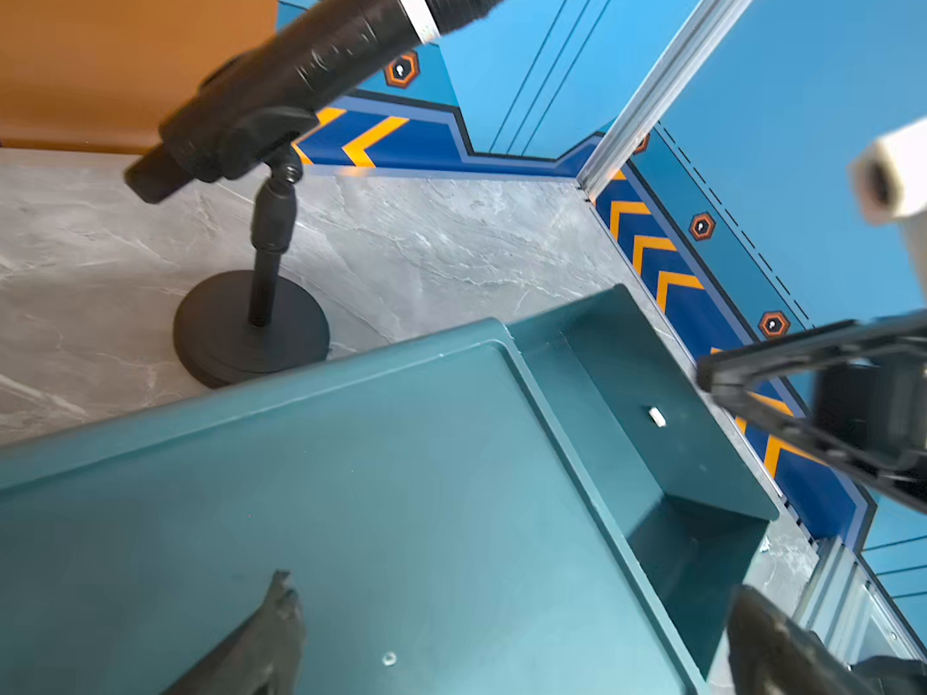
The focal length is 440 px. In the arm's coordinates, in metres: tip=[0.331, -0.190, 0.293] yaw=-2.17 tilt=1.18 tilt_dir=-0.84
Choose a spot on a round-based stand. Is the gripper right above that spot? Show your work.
Round-based stand: pixel (227, 350)
Spot straight below the gripper: (429, 640)
Error right in the picture ≈ -0.118 m
Error up in the picture ≈ 0.198 m
Picture right, in the arm's axes = (cos(yaw), sin(yaw)) = (cos(-2.17), sin(-2.17)) = (-0.564, -0.826)
Picture up, in the arm's axes = (-sin(yaw), cos(yaw)) = (0.826, -0.564)
Move = error right × picture right + error up × picture up = -0.118 × (-0.564, -0.826) + 0.198 × (0.826, -0.564) = (0.230, -0.014) m
Goal = tip + move = (0.331, -0.190) + (0.230, -0.014) = (0.561, -0.204) m
Distance to move = √(0.230² + (-0.014)²) = 0.230 m
Lined up (within 0.02 m)? 0.230 ≥ 0.02, so no
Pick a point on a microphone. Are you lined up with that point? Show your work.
Microphone: pixel (254, 106)
Spot straight below the gripper: (429, 640)
Error right in the picture ≈ -0.113 m
Error up in the picture ≈ 0.197 m
Picture right, in the arm's axes = (cos(yaw), sin(yaw)) = (cos(-2.17), sin(-2.17)) = (-0.564, -0.826)
Picture up, in the arm's axes = (-sin(yaw), cos(yaw)) = (0.826, -0.564)
Move = error right × picture right + error up × picture up = -0.113 × (-0.564, -0.826) + 0.197 × (0.826, -0.564) = (0.226, -0.018) m
Goal = tip + move = (0.331, -0.190) + (0.226, -0.018) = (0.557, -0.208) m
Distance to move = √(0.226² + (-0.018)²) = 0.227 m
Lined up (within 0.02 m)? 0.227 ≥ 0.02, so no
